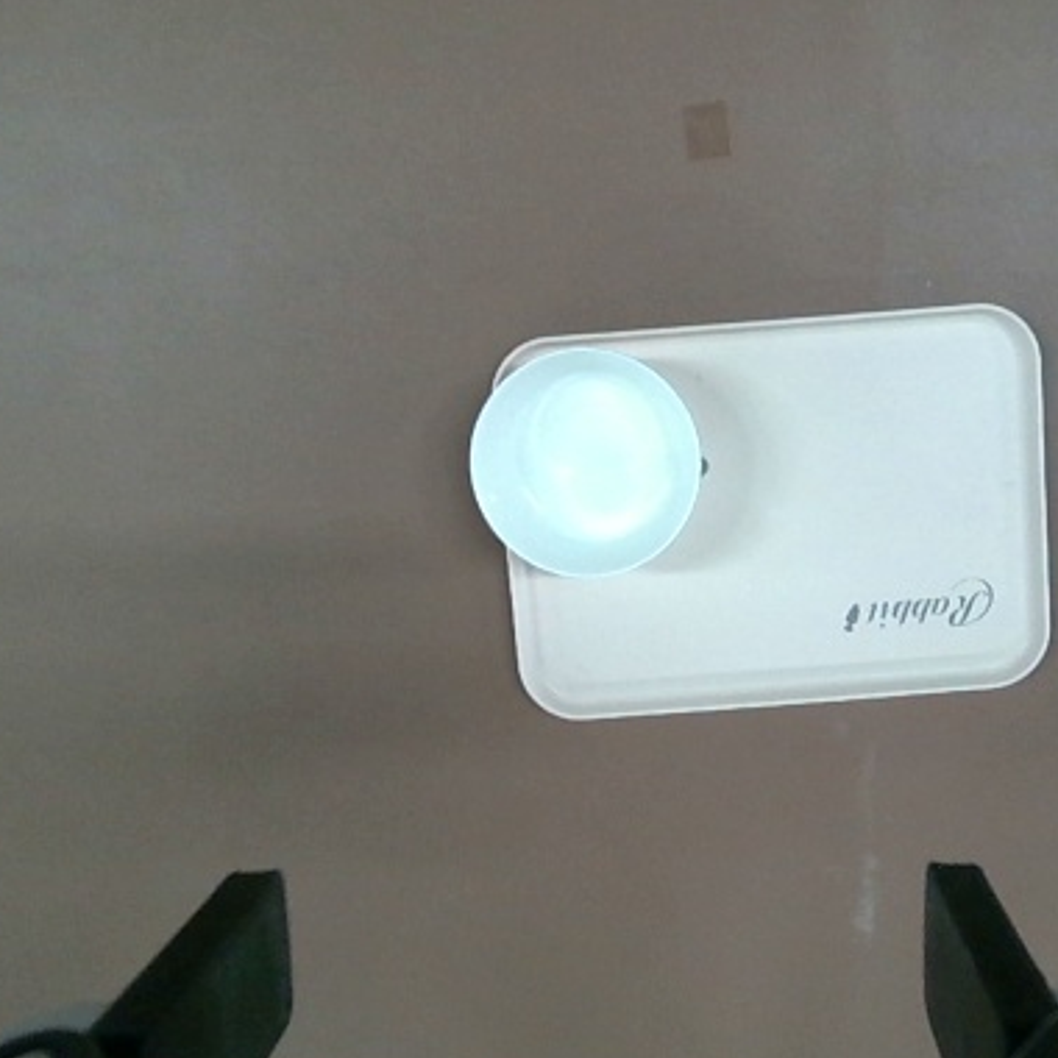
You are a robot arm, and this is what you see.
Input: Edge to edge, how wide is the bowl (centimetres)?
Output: 11.8 centimetres
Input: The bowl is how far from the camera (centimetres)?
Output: 59.1 centimetres
